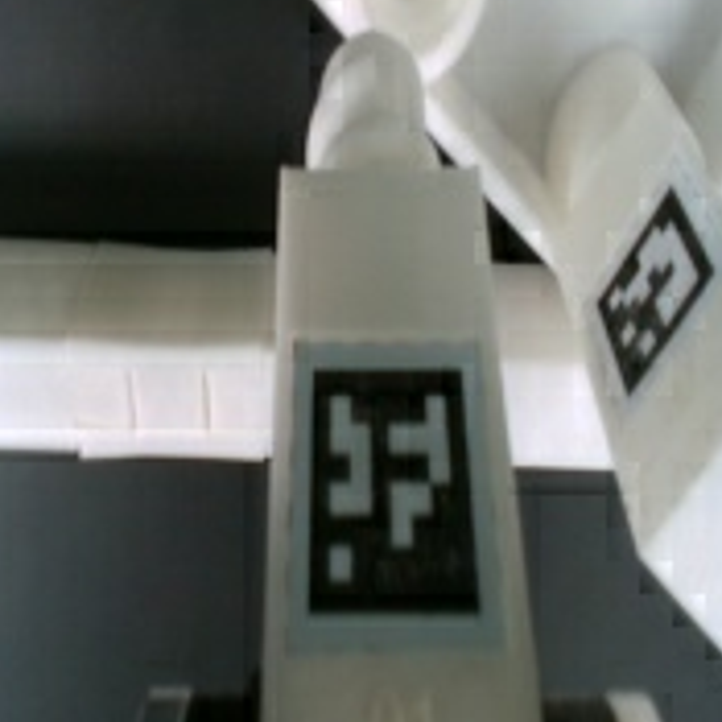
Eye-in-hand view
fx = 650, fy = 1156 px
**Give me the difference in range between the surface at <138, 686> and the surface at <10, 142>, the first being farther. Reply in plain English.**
The surface at <138, 686> is 69 mm farther back.

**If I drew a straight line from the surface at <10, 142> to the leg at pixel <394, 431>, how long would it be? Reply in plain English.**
Somewhere around 152 mm.

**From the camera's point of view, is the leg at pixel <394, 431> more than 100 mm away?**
no

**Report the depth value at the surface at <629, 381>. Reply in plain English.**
Approximately 128 mm.

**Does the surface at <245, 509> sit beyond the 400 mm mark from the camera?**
no

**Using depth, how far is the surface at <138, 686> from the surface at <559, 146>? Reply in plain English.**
Somewhere around 189 mm.

